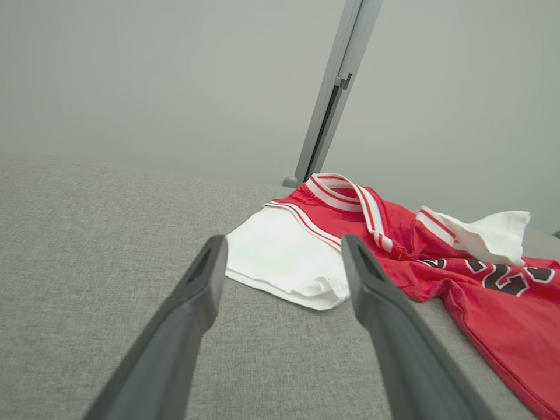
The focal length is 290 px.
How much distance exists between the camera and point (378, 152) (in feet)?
2.40

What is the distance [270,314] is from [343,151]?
1.915 feet

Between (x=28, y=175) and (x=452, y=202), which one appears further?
(x=452, y=202)

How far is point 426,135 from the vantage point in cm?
72.1

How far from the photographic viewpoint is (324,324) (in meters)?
0.20

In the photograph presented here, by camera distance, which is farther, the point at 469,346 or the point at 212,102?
the point at 212,102

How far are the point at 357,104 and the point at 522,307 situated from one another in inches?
20.92

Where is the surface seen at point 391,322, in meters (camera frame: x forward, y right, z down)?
(0.068, 0.028, 0.028)

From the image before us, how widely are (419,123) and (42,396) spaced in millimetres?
797

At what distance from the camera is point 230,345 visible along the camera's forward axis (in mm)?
176

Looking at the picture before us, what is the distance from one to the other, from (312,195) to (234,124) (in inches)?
14.46

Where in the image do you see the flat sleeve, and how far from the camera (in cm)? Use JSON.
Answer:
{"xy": [286, 262], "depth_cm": 24.5}

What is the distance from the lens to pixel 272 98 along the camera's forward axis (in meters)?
0.63

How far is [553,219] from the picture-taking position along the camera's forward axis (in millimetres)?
964

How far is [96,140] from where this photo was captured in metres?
0.63

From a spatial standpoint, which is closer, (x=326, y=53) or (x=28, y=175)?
(x=28, y=175)

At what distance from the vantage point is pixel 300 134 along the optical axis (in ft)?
2.24

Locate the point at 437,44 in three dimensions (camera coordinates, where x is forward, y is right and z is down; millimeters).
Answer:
(611, 341, -360)
